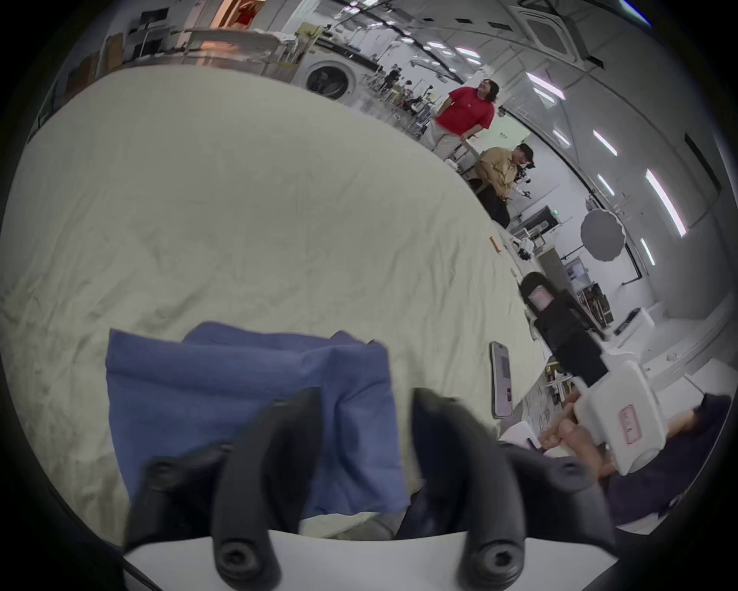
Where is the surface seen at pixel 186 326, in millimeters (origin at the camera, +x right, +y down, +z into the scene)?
(-158, 26, 143)

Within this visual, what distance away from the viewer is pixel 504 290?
2.004 ft

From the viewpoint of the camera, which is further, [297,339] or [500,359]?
[500,359]

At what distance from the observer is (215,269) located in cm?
17.9

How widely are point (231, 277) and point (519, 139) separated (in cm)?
596.7

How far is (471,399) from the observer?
310 millimetres

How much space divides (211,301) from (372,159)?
19.77 inches

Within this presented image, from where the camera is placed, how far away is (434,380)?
282mm

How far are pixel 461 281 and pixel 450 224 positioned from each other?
8.05 inches

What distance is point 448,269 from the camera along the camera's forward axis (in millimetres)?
439

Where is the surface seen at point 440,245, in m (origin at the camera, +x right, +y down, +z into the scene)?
(0.159, -0.113, 0.465)

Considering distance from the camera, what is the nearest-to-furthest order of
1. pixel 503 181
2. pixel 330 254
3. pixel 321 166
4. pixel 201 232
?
pixel 201 232
pixel 330 254
pixel 321 166
pixel 503 181

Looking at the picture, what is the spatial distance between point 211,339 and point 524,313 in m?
0.871

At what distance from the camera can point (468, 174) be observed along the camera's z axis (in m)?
2.129

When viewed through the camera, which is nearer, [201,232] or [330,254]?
[201,232]

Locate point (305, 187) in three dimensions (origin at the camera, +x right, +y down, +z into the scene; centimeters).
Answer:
(-9.9, -16.7, 29.9)

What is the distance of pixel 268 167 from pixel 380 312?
0.276 meters

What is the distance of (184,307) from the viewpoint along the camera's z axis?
0.147 meters

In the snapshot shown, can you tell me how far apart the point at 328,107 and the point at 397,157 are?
31.0 cm

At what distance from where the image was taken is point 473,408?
0.305m

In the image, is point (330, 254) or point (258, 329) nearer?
point (258, 329)

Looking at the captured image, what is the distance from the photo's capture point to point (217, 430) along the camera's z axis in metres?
0.088

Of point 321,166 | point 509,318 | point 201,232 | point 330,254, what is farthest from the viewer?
point 509,318
